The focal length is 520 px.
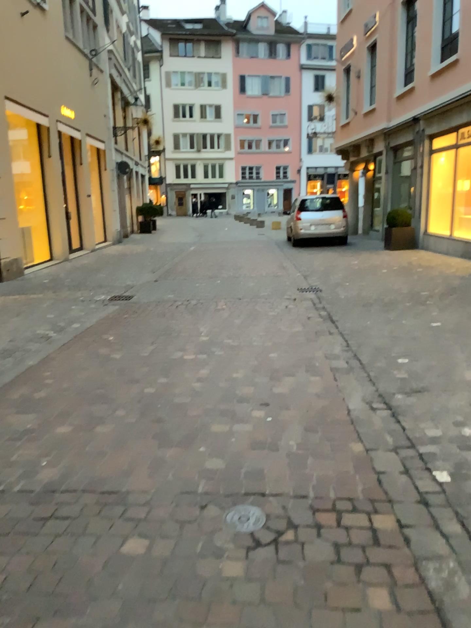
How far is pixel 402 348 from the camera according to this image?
443 cm

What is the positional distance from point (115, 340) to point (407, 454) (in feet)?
10.1

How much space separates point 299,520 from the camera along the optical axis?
214 centimetres

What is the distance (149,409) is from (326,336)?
2.15 meters

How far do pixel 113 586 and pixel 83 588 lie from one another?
10cm

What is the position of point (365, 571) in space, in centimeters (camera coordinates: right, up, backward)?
(47, -94, -184)

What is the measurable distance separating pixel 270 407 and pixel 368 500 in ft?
3.72

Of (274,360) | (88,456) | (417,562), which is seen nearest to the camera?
(417,562)

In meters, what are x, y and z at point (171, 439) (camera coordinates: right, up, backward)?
(-0.35, -0.74, -2.90)

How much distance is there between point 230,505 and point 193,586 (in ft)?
1.65

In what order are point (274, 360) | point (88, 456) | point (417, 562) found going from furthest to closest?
1. point (274, 360)
2. point (88, 456)
3. point (417, 562)

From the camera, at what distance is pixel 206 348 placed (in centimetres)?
462

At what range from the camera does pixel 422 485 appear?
241 cm

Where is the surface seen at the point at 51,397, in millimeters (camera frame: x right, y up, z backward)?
(-1283, -634, -3629)

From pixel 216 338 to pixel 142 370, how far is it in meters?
0.99

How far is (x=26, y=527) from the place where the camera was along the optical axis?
214 cm

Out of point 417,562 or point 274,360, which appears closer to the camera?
point 417,562

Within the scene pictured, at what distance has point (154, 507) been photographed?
224 cm

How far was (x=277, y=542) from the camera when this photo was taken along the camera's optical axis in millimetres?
1999

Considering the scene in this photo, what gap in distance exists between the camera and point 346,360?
13.9 feet

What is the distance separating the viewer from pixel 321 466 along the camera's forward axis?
2.58m
